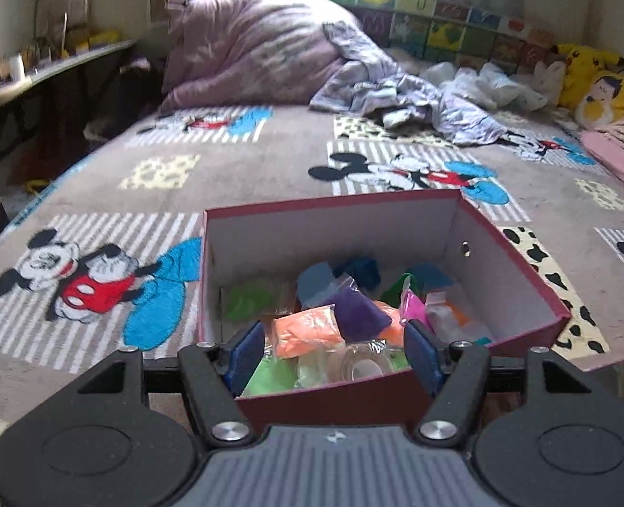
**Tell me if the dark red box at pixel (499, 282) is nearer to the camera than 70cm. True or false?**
true

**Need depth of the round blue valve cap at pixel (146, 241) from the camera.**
I can't find the round blue valve cap in this picture.

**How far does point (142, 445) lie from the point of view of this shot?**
The camera is 5.4cm from point (142, 445).

